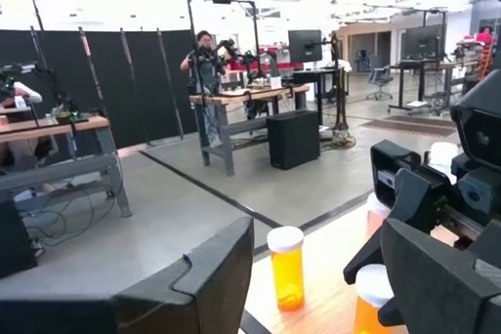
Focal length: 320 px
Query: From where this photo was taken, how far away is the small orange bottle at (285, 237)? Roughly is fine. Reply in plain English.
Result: Looks like 23 centimeters.
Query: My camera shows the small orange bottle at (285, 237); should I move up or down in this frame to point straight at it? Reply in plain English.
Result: It's down.
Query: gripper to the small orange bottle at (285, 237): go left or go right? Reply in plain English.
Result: For the small orange bottle at (285, 237), it's left.
